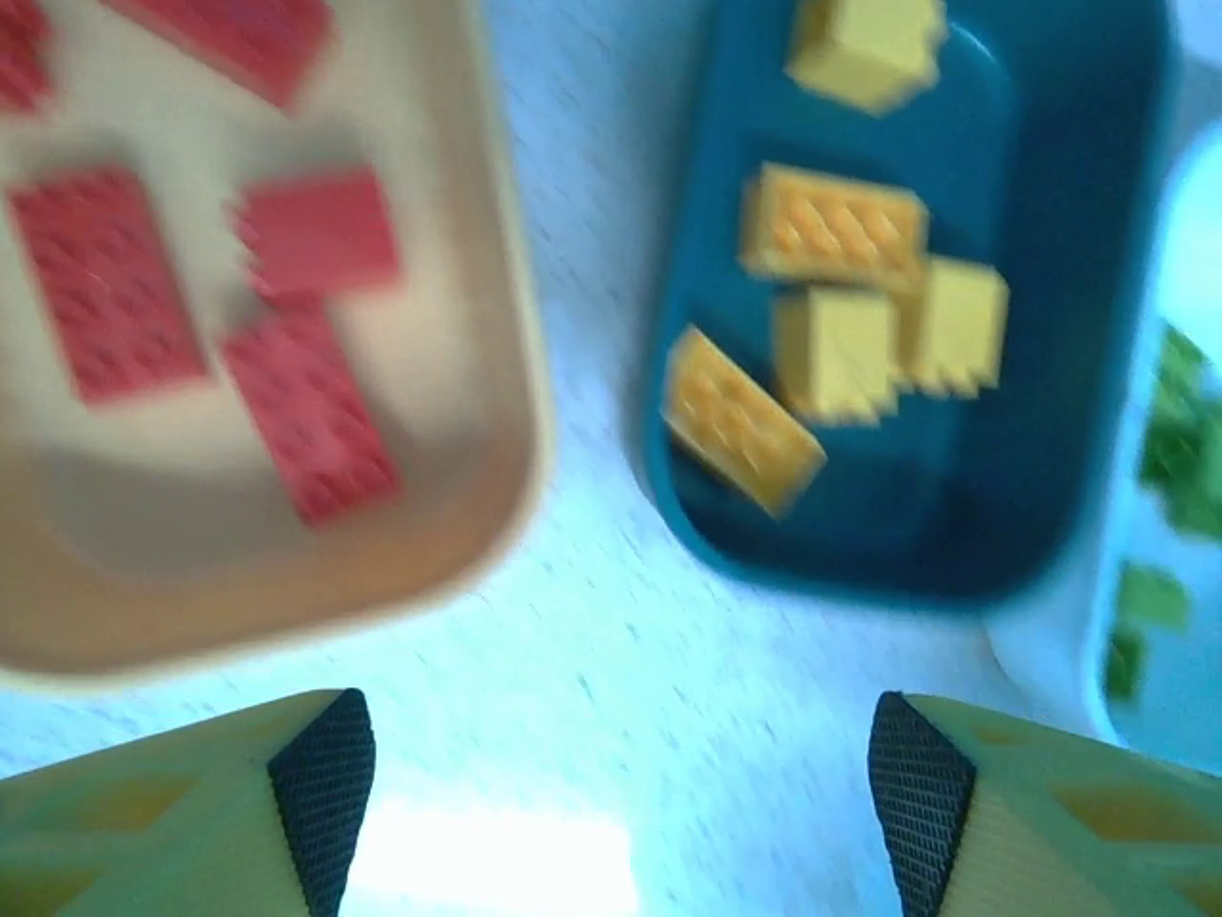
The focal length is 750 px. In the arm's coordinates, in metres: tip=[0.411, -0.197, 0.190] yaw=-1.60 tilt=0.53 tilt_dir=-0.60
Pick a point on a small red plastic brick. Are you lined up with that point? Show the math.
Small red plastic brick: pixel (287, 362)
Going straight down, the gripper lands at: (498, 574)
Gap right in the image ≈ -0.058 m
Gap up in the image ≈ 0.059 m
Image right, in the arm's axes = (cos(yaw), sin(yaw)) = (cos(-1.60), sin(-1.60)) = (-0.029, -1.000)
Image up, in the arm's axes = (-sin(yaw), cos(yaw)) = (1.000, -0.029)
Move = gap right * image right + gap up * image up = -0.058 * (-0.029, -1.000) + 0.059 * (1.000, -0.029) = (0.061, 0.056) m
New position = tip + move = (0.411, -0.197) + (0.061, 0.056) = (0.472, -0.141) m
Length of the move = sqrt(0.061^2 + 0.056^2) = 0.083 m
Lined up (within 0.02 m)? 0.083 >= 0.02, so no
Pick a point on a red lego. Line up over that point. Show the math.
Red lego: pixel (86, 224)
Going straight down, the gripper lands at: (498, 574)
Gap right in the image ≈ -0.110 m
Gap up in the image ≈ 0.097 m
Image right, in the arm's axes = (cos(yaw), sin(yaw)) = (cos(-1.60), sin(-1.60)) = (-0.029, -1.000)
Image up, in the arm's axes = (-sin(yaw), cos(yaw)) = (1.000, -0.029)
Move = gap right * image right + gap up * image up = -0.110 * (-0.029, -1.000) + 0.097 * (1.000, -0.029) = (0.100, 0.107) m
New position = tip + move = (0.411, -0.197) + (0.100, 0.107) = (0.511, -0.090) m
Length of the move = sqrt(0.100^2 + 0.107^2) = 0.146 m
Already lined up (within 0.02 m)? 0.146 >= 0.02, so no
